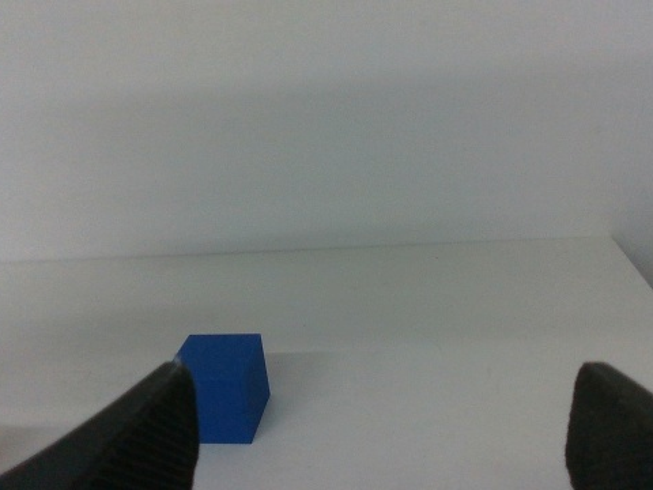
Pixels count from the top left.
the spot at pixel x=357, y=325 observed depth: 20.1 inches
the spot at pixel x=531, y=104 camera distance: 22.9 inches
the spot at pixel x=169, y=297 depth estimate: 23.2 inches
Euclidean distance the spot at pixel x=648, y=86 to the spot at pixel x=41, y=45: 22.7 inches
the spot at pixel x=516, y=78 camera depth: 22.6 inches
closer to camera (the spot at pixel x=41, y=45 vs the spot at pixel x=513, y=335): The spot at pixel x=513, y=335
